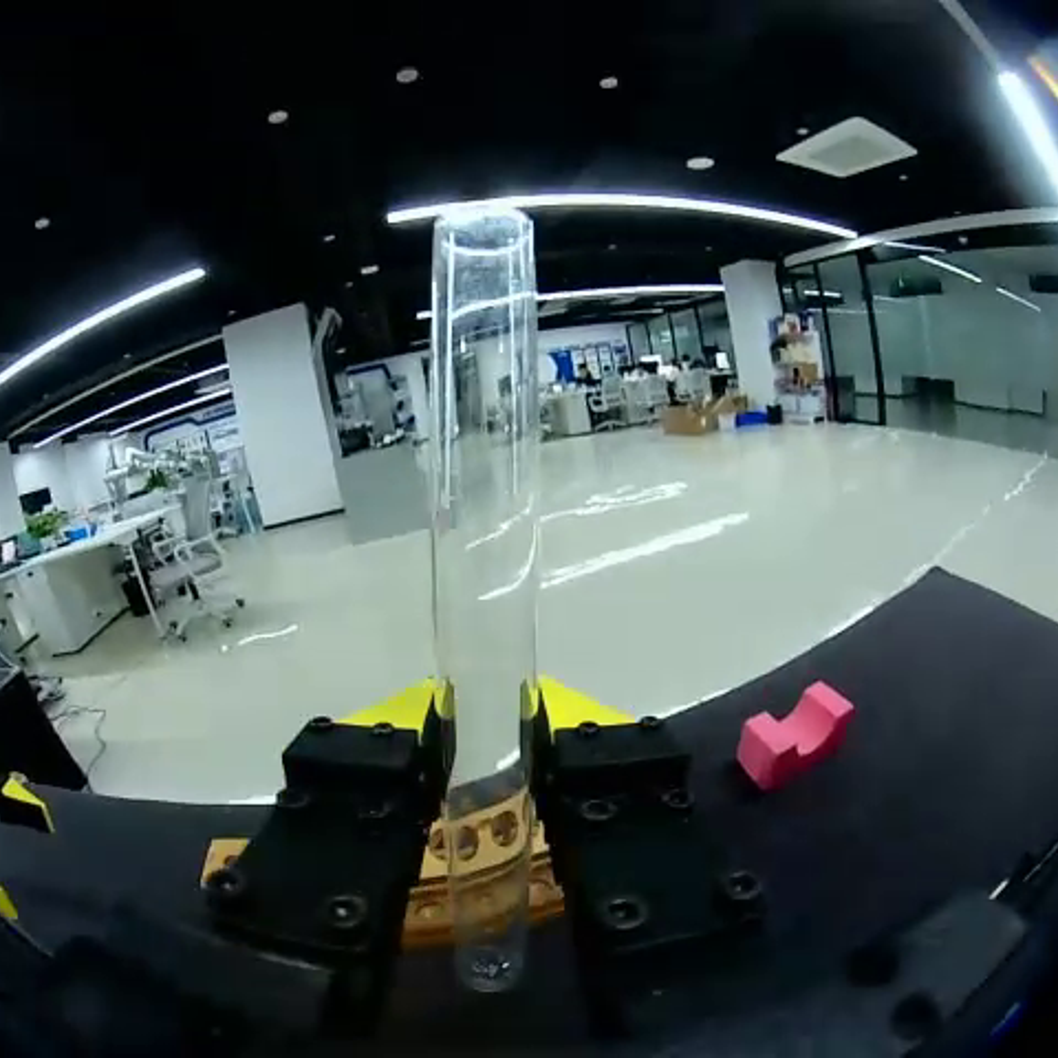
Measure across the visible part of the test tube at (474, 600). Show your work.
Actual size ≈ 2.0 cm
Edges: (435, 600), (534, 600)
Apparent size = 534 - 435 = 99 px
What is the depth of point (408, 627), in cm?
228.8
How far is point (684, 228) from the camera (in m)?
4.522
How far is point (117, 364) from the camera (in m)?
4.011
